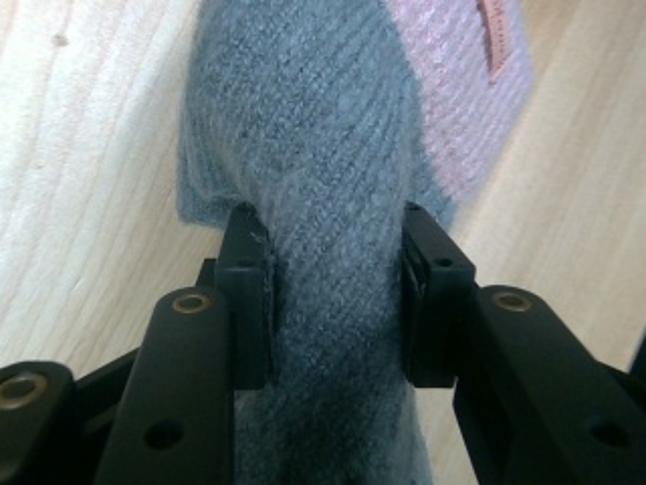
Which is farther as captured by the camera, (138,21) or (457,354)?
(138,21)

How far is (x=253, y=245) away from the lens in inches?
3.37

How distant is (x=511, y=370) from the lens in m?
0.062

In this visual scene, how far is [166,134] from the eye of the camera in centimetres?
14.1

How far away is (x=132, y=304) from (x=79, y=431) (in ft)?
0.270

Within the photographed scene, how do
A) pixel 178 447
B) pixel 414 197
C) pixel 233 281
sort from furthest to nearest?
pixel 414 197
pixel 233 281
pixel 178 447

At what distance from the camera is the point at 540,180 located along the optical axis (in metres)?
0.168

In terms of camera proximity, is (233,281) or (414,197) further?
(414,197)

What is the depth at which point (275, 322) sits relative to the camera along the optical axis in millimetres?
86

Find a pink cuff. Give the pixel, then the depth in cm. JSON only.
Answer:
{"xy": [471, 102], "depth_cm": 11.6}

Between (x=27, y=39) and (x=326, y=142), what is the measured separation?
4.53 inches

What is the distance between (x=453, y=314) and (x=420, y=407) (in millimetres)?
88

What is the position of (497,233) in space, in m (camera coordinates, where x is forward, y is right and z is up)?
(0.164, 0.063, 0.003)

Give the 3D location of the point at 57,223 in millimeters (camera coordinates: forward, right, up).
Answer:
(133, -84, 6)

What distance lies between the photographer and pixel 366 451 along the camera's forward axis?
8.7 centimetres

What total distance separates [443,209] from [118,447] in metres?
0.110

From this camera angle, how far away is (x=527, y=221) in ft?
0.548

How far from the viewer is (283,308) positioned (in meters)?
0.085
